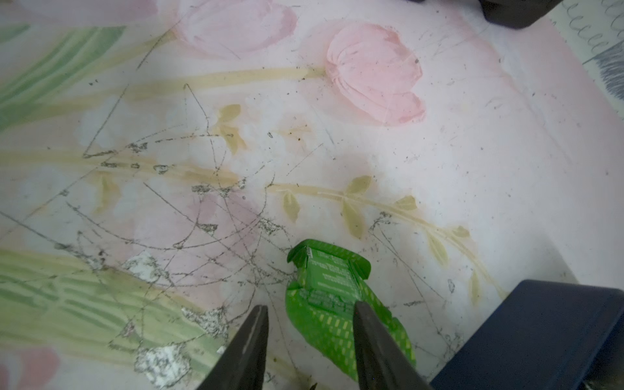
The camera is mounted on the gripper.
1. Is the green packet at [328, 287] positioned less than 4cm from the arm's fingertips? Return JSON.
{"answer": true}
